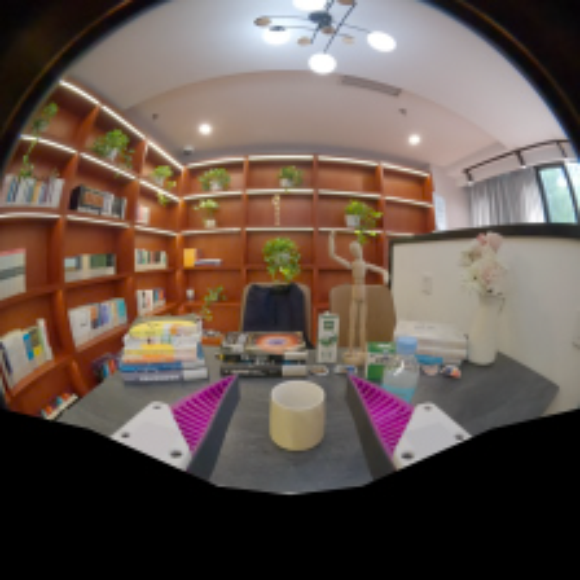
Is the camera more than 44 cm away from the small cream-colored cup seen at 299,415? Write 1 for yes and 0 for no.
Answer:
0
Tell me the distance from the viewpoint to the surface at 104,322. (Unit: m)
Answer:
About 1.363 m.
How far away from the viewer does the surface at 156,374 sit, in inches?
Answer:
About 17.3 in.
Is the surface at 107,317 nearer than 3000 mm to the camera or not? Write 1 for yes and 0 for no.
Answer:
1
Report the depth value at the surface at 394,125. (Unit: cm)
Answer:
About 162.8 cm.
